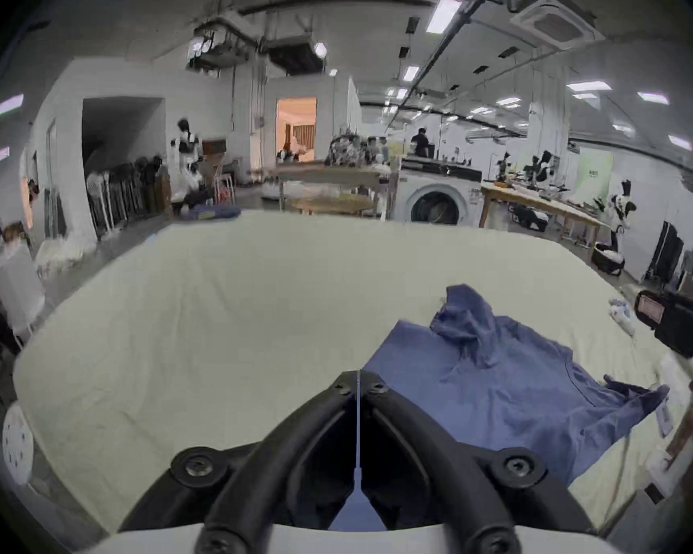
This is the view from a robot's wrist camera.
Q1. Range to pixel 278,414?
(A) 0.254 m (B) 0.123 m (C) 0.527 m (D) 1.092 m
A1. A

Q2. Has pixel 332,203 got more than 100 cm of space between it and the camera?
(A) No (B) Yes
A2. B

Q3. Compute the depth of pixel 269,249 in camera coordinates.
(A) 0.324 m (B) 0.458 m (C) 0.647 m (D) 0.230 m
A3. C

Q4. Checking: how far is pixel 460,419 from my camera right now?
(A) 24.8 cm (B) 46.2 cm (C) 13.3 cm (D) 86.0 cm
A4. A

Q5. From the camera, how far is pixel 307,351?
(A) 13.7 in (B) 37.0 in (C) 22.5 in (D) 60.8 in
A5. A

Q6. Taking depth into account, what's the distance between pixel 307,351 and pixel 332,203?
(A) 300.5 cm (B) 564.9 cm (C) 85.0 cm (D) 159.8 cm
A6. D

